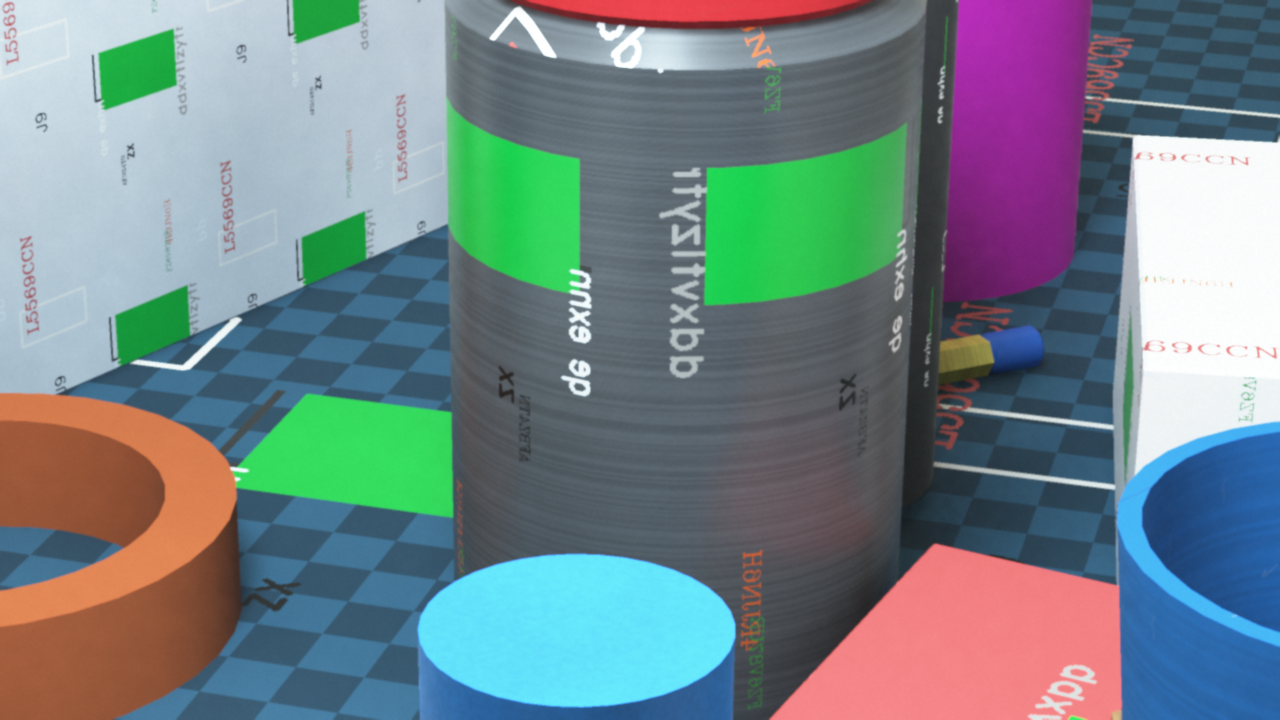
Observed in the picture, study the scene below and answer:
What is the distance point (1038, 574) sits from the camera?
0.53 m

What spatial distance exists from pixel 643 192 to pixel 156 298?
24.0cm

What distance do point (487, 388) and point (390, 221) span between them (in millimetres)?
248

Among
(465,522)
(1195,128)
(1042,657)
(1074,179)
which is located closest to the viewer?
(1042,657)

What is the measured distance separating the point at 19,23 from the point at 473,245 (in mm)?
175

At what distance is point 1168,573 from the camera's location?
1.172 feet

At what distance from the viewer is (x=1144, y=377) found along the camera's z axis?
54.1cm

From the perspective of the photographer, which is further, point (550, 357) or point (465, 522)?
point (465, 522)

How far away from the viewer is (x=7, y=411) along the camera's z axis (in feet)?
2.01

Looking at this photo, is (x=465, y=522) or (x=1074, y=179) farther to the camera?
(x=1074, y=179)

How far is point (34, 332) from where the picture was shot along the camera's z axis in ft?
2.19

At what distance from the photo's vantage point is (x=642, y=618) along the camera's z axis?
0.938ft

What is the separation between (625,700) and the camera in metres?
0.27

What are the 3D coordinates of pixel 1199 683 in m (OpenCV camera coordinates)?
(0.066, 0.038, 0.352)

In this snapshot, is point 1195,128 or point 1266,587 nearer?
point 1266,587

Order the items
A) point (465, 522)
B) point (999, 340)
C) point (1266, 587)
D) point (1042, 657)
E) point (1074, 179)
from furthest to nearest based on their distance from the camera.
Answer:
point (1074, 179)
point (999, 340)
point (465, 522)
point (1042, 657)
point (1266, 587)

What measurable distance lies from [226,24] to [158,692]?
196 mm

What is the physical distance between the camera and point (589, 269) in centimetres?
49.2

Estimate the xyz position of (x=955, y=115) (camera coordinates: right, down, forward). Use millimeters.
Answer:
(75, -58, 715)

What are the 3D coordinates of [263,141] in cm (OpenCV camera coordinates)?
(-8.9, -5.2, 71.2)

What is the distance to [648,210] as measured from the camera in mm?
485

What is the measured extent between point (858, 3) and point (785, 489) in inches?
3.28

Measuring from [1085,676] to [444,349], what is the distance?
0.25 metres
